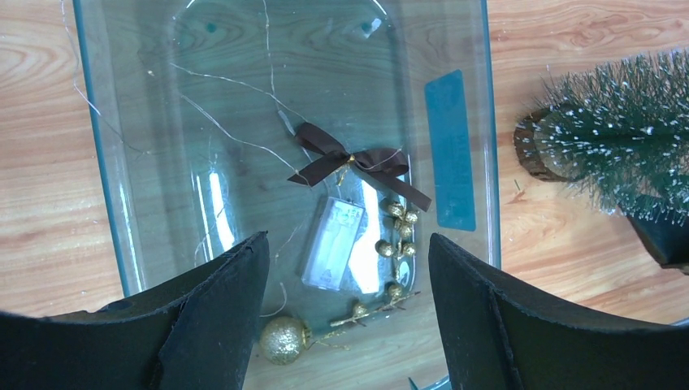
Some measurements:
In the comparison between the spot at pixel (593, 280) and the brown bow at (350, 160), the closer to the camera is the brown bow at (350, 160).
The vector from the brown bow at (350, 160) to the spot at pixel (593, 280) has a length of 33 cm.
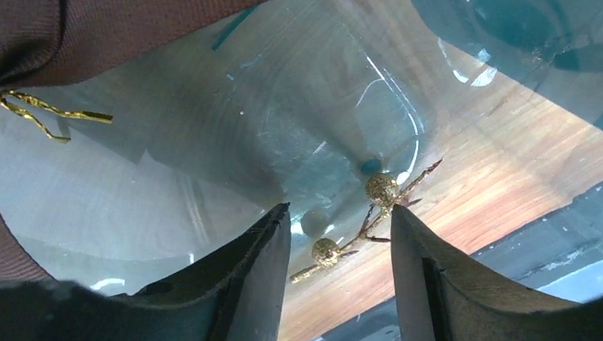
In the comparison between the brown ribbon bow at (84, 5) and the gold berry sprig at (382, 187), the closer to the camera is the brown ribbon bow.
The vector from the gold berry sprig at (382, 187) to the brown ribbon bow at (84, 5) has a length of 12 cm.
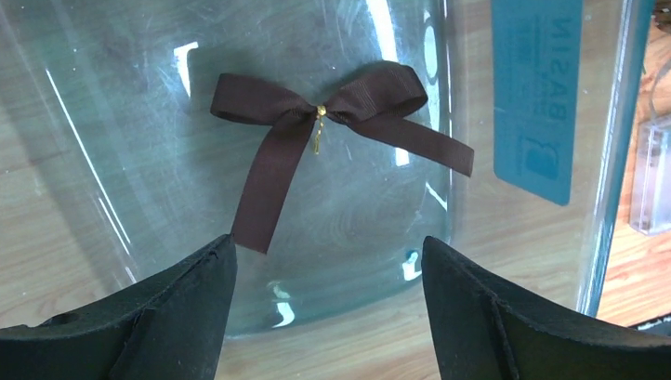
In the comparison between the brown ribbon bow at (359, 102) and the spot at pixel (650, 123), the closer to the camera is the brown ribbon bow at (359, 102).
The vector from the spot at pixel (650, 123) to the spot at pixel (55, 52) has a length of 32 cm.
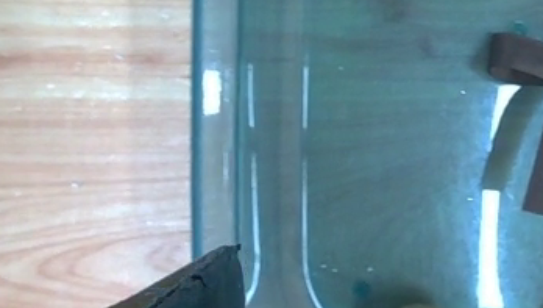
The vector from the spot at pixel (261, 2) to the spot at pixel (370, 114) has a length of 6 cm.
